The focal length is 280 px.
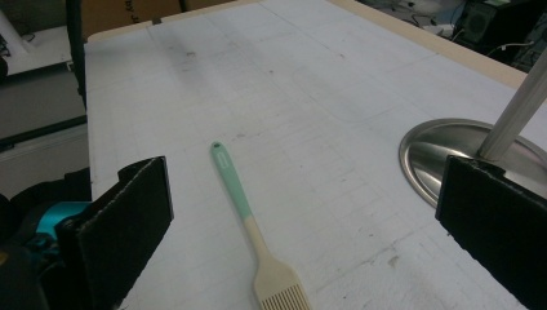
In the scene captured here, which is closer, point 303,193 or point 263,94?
point 303,193

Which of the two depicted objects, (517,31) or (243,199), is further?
(517,31)

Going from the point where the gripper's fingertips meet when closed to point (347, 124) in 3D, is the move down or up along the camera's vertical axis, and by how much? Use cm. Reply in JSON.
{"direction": "up", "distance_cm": 4.1}

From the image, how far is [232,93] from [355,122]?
169 millimetres

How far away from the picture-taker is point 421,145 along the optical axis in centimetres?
29.4

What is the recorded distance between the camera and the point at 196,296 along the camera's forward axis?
0.205 meters

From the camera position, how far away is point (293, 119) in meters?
0.341

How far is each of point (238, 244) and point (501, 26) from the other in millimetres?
1707

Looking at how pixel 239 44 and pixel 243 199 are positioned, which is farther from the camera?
pixel 239 44

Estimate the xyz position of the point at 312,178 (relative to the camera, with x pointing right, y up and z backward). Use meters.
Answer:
(0.039, -0.024, -0.276)

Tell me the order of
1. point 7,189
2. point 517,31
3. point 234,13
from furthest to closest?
point 517,31
point 7,189
point 234,13

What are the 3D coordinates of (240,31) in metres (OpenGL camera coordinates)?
(-0.063, 0.235, -0.535)

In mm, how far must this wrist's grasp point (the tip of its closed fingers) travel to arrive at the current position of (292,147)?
196

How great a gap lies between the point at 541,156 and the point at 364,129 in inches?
6.54

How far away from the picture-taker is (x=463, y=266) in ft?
0.684

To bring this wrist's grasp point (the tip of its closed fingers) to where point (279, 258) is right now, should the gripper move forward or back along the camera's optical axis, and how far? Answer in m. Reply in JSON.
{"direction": "forward", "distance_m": 0.109}

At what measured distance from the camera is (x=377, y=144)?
30.4cm

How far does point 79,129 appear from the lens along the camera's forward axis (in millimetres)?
1349

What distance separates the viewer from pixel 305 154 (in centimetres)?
30.0

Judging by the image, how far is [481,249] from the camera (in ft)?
0.247

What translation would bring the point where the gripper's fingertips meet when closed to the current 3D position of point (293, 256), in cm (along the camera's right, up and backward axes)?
(0.7, -7.4, -11.0)

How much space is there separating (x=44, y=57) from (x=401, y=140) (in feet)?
7.426

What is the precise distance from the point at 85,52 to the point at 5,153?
45.97 inches

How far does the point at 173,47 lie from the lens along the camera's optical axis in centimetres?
50.4

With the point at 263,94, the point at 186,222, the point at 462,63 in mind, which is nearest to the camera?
the point at 186,222

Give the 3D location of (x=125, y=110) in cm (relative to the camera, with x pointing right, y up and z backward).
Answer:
(-19.8, 5.9, -37.5)

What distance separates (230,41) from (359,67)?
0.235 metres
